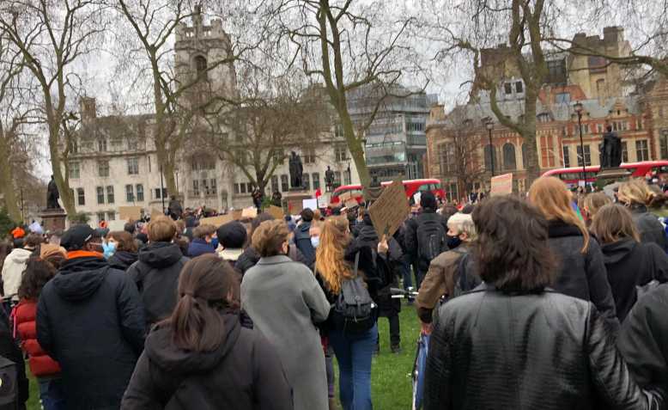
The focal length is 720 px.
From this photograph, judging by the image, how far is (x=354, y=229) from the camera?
10.4 metres

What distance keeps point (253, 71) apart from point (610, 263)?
2342 centimetres

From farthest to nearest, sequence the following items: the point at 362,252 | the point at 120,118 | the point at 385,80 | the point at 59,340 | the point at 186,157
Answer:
1. the point at 186,157
2. the point at 120,118
3. the point at 385,80
4. the point at 362,252
5. the point at 59,340

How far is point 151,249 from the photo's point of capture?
604 centimetres

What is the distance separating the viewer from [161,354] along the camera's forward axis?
286 centimetres

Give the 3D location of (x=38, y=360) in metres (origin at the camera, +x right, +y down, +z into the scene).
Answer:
(-2.27, 1.19, 5.52)

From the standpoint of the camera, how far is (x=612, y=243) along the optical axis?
189 inches

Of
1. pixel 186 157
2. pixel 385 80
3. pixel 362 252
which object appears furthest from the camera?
pixel 186 157

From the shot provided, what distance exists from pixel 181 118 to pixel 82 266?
3003cm

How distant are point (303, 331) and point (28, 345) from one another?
220 cm

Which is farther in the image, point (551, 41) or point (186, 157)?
point (186, 157)

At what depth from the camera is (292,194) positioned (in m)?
31.0

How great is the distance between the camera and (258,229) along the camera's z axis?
5.17 m

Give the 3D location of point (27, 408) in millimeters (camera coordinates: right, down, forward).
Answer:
(-3368, 2239, 7922)

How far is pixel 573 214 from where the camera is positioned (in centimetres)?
394

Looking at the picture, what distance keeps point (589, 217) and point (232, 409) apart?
17.1 ft

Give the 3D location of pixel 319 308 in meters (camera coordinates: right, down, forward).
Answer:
(-0.10, 0.74, 5.15)

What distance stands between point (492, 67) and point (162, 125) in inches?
595

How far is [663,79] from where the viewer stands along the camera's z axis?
2914 centimetres

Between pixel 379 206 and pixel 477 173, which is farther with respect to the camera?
pixel 477 173

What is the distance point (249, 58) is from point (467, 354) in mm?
25385

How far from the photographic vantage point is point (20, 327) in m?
5.79

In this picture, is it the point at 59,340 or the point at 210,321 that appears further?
the point at 59,340
